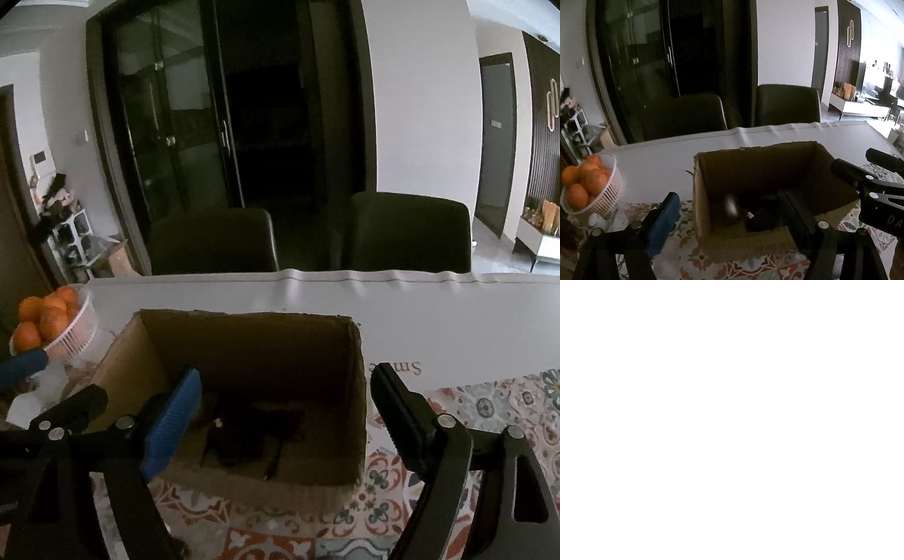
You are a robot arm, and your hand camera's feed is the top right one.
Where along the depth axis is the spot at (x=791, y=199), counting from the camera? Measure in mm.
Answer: about 94 millimeters
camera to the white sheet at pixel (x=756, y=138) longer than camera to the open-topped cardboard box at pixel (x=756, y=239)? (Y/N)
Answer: Y
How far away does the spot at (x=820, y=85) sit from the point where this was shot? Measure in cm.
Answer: about 255.7 centimeters
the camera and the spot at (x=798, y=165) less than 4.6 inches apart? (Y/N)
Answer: N
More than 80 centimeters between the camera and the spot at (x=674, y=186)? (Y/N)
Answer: N
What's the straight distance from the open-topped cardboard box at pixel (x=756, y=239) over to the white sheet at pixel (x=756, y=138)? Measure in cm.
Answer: about 41.4 centimeters
